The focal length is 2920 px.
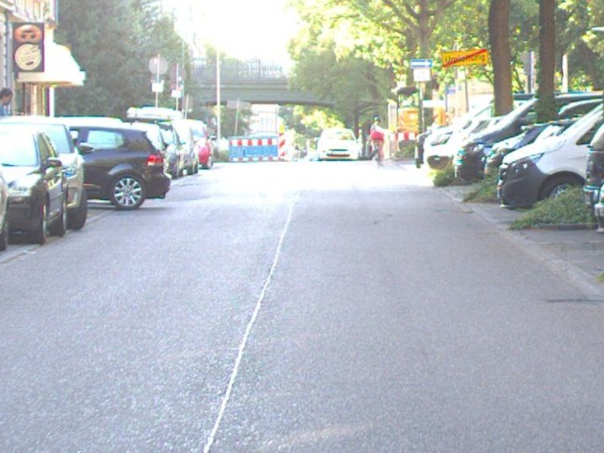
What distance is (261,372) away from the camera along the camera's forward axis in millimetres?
17766

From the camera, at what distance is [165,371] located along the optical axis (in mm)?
17949

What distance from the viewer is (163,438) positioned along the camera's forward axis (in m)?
14.2

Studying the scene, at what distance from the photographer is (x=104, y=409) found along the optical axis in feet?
51.4

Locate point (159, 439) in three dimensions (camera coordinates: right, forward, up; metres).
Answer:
(-0.68, 14.09, -1.02)

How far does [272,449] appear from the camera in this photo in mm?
13785

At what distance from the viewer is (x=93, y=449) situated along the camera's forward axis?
45.5 ft

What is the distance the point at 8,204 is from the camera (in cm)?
3305

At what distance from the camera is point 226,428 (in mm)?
14561

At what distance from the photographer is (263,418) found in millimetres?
15026

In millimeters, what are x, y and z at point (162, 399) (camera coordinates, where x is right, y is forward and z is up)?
(-765, 16150, -946)
